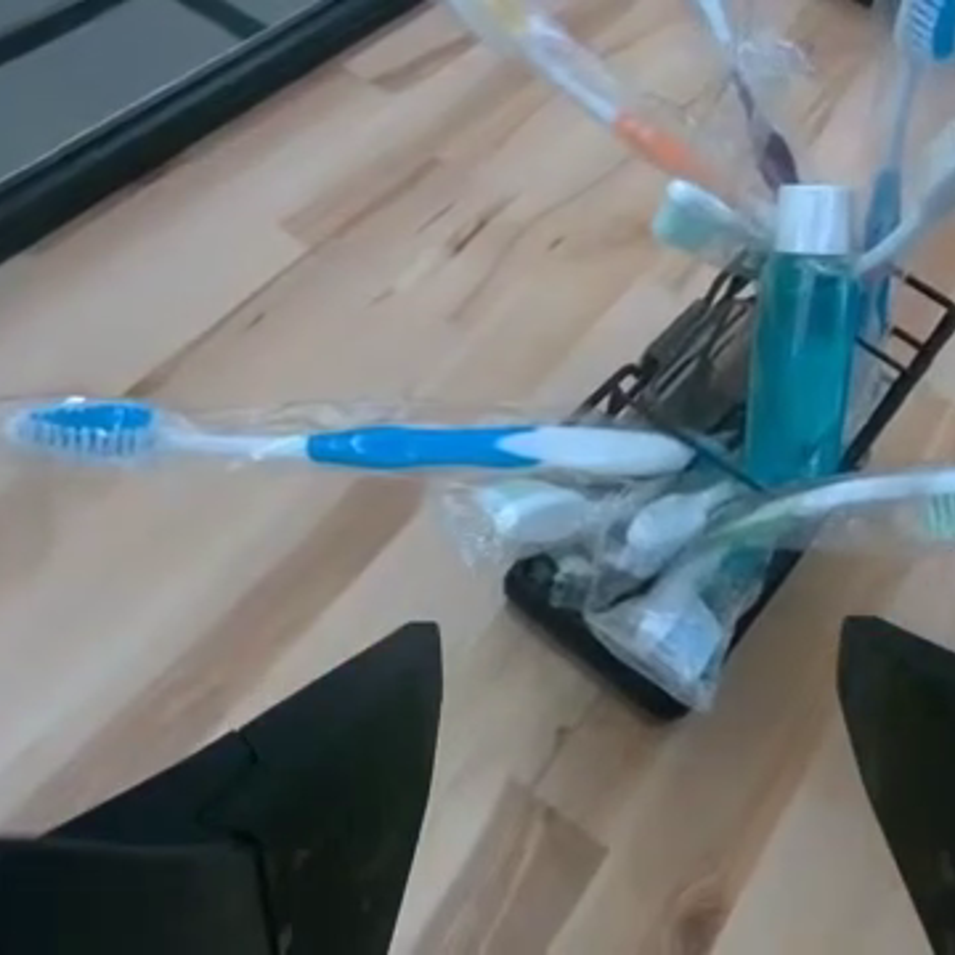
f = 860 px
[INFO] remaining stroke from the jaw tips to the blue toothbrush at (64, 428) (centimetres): 8.3
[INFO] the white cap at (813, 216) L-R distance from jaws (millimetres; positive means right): 62
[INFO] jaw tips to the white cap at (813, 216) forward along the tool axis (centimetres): 17.5
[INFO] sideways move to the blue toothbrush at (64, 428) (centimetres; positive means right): -12.2
